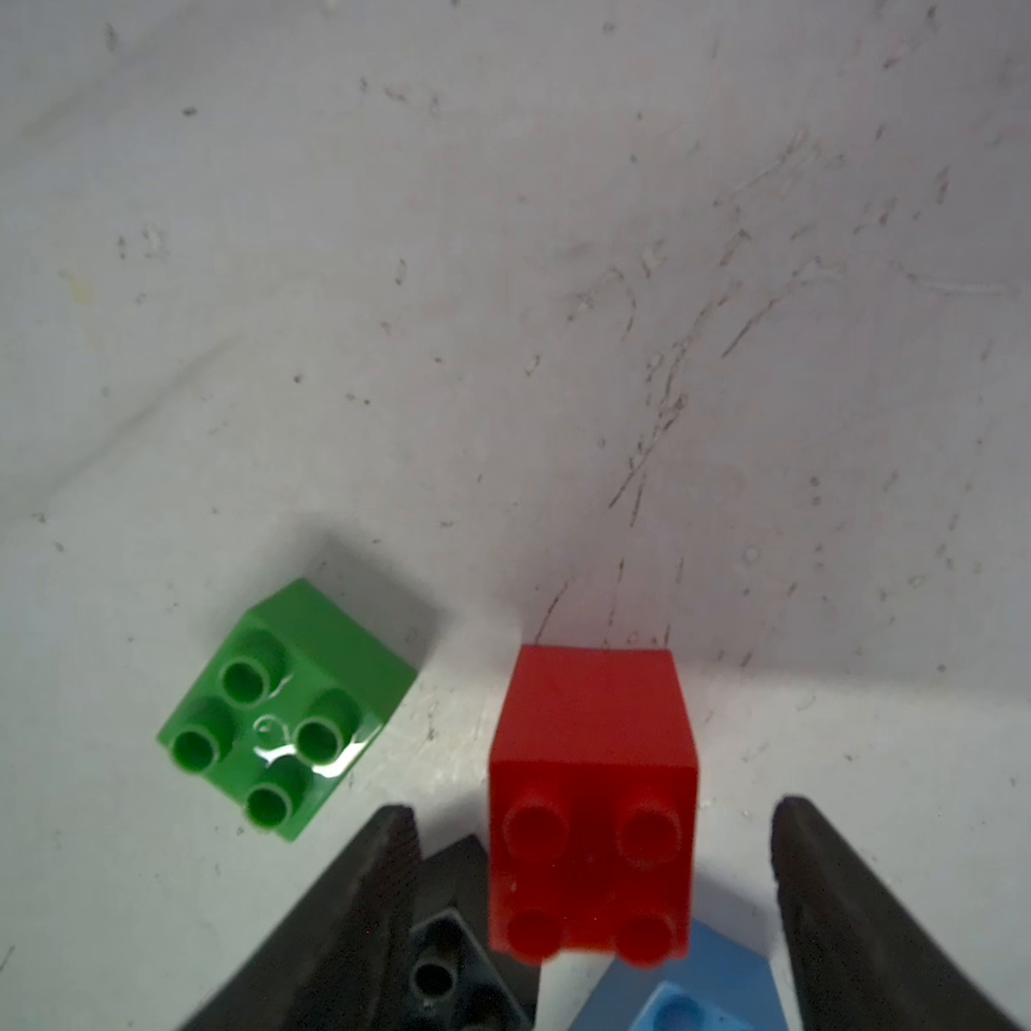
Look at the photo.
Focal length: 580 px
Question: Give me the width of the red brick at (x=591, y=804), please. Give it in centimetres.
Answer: approximately 3.1 centimetres

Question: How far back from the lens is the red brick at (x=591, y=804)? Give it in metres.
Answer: approximately 0.087 metres

